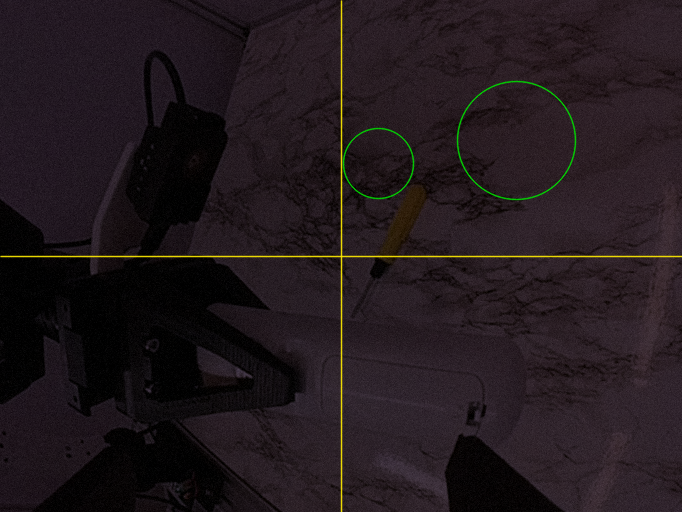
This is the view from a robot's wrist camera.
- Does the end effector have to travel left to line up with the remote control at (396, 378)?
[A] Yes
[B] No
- B
